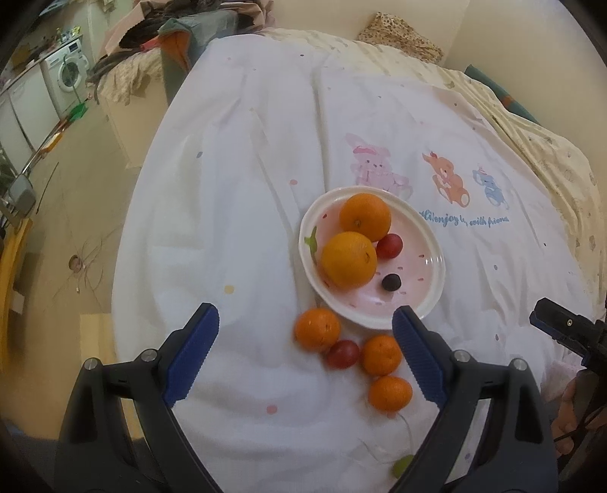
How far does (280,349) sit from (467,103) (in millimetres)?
976

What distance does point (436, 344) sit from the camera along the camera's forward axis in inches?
2.90

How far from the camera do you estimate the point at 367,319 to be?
23.1 cm

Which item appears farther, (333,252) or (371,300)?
(371,300)

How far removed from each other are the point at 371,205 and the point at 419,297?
129mm

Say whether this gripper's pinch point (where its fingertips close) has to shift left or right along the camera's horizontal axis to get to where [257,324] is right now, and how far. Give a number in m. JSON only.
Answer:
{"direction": "left", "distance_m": 0.045}

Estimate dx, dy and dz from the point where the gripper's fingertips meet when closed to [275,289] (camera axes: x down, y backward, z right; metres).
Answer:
(0.012, -0.105, -0.030)

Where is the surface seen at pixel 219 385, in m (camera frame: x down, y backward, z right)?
(0.128, -0.172, -0.077)

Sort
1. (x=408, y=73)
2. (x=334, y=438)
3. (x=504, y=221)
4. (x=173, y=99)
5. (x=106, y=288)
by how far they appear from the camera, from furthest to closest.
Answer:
(x=408, y=73) > (x=106, y=288) > (x=504, y=221) > (x=173, y=99) > (x=334, y=438)

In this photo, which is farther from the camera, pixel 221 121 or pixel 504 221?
pixel 504 221

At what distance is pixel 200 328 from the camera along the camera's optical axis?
8.8 cm

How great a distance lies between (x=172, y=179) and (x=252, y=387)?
0.260 m

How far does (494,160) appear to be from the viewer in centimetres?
50.7

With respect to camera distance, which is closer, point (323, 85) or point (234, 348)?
point (234, 348)

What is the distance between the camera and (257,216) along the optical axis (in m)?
0.274

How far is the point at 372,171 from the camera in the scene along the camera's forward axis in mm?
370

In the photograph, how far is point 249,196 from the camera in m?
0.287

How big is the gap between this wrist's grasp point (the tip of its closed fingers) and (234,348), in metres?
0.110

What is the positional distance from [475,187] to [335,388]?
0.487 m

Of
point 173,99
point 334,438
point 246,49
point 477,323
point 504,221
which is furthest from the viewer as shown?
point 246,49

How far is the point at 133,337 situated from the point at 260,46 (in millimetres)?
719

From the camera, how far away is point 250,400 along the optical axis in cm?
17.4

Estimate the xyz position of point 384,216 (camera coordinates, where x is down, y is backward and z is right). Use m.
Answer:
(-0.032, -0.265, 0.094)

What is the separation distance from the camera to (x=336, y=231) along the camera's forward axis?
0.293 meters

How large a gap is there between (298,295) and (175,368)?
0.183m

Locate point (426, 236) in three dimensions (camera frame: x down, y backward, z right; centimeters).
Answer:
(-1.0, -30.4, 17.5)

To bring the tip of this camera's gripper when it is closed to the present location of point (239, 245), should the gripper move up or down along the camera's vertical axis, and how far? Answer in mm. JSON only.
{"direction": "up", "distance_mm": 32}
